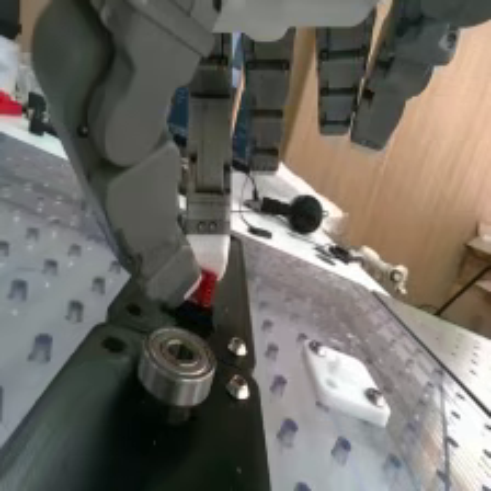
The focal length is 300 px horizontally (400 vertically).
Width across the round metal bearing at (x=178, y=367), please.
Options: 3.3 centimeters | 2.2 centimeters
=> 2.2 centimeters
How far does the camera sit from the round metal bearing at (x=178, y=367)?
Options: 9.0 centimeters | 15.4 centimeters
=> 9.0 centimeters
